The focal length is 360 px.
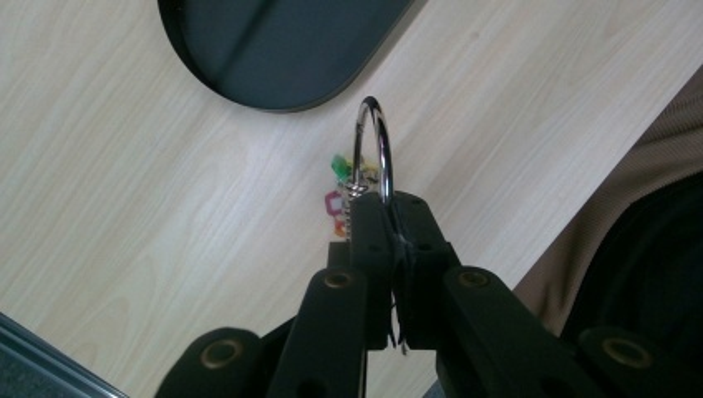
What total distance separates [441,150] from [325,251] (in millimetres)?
121

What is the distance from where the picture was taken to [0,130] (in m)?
0.277

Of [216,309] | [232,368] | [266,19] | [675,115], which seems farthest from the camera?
[675,115]

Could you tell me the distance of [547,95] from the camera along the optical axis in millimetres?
275

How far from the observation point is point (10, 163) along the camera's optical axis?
11.03 inches

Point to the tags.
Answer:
(342,194)

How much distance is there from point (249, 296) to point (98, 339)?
0.440 ft

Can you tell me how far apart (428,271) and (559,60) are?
0.268 metres

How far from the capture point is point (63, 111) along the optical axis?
276mm

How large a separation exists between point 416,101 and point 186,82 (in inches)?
6.97

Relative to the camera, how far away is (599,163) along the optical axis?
0.922ft

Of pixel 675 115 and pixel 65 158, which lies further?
pixel 675 115

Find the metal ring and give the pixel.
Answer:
(375, 153)

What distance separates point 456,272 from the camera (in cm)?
7.5

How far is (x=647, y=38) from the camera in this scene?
0.888 ft

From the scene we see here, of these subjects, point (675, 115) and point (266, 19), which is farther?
point (675, 115)

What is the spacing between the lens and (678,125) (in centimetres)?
33.1

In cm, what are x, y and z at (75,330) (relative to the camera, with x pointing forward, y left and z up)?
(29.9, 23.1, -11.0)

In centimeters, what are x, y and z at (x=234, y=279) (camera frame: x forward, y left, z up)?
(29.4, 9.6, -6.5)
